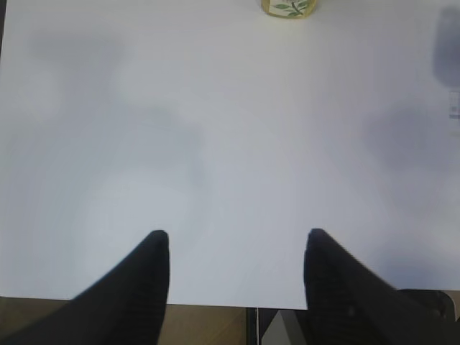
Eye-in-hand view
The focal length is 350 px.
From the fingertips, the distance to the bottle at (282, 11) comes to 33.1 cm.
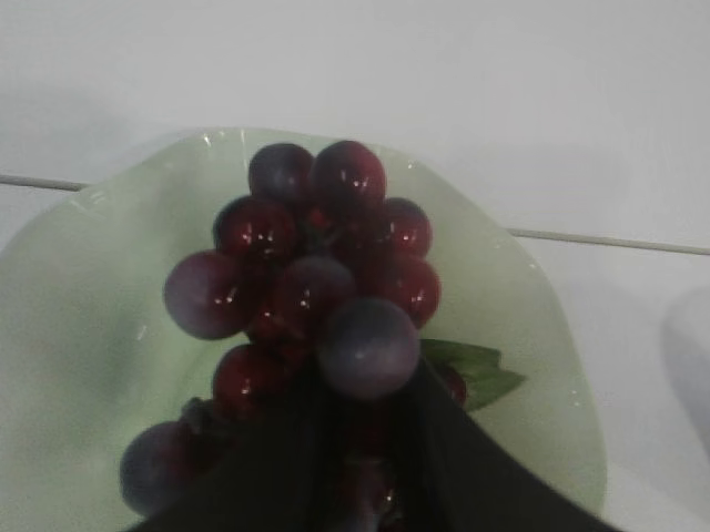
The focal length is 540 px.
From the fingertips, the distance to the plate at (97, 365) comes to 11.9 cm.
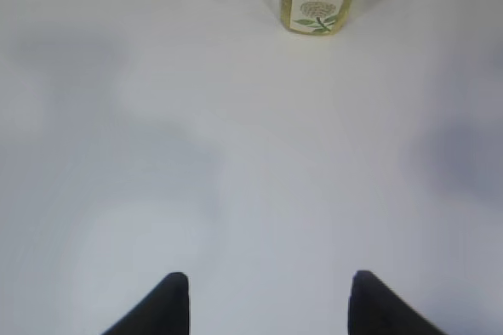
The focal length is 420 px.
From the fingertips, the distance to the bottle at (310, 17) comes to 29.9 cm.
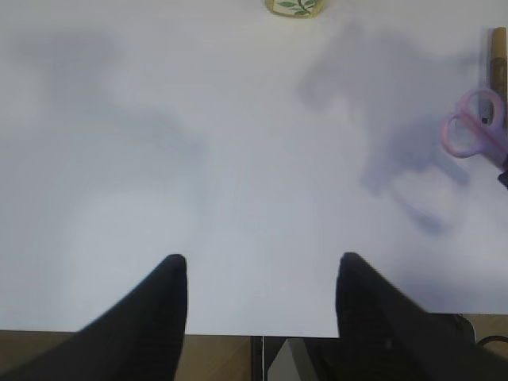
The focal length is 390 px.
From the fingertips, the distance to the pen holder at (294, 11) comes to 32.9 cm.
